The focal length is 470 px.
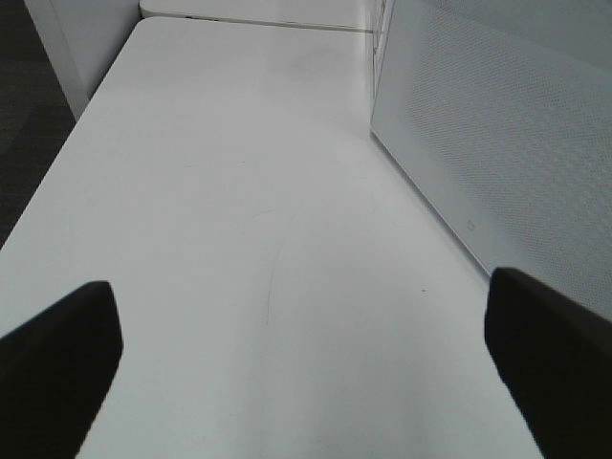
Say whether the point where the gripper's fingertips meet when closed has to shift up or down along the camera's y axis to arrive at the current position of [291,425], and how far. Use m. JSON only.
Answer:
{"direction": "down", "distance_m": 0.123}

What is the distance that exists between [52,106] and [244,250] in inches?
58.73

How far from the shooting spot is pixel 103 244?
43.8cm

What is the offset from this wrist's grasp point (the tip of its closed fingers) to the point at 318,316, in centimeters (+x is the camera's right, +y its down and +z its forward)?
(1.2, 6.0, 27.7)

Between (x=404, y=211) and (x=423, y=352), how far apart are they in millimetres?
150

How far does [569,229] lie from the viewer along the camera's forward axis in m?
0.324

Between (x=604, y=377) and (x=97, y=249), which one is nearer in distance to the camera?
(x=604, y=377)

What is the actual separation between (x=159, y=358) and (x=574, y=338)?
337mm

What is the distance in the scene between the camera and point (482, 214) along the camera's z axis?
407 millimetres

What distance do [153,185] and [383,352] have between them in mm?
283

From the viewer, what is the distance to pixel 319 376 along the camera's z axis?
0.364 m

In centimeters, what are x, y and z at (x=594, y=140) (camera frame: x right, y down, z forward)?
(17.4, -4.1, 28.7)

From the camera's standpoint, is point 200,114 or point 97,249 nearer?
point 97,249

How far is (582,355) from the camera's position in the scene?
3.37 inches

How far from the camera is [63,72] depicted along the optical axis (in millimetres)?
565

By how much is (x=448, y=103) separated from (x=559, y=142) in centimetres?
11.3

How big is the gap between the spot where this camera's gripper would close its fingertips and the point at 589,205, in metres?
0.260

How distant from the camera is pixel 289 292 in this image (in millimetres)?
412

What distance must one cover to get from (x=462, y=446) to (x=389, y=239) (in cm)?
18.5

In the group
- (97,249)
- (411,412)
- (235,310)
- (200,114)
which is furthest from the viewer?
(200,114)

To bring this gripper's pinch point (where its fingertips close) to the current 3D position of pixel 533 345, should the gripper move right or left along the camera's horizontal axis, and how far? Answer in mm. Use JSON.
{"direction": "right", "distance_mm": 49}

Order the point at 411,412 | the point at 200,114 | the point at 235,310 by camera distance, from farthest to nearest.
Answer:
the point at 200,114, the point at 235,310, the point at 411,412

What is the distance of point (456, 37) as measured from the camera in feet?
1.219

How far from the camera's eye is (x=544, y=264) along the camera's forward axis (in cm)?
35.4

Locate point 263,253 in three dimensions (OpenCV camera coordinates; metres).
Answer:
(-0.038, 0.042, 0.438)

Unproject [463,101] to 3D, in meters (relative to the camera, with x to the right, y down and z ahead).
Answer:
(0.129, -0.087, 0.387)
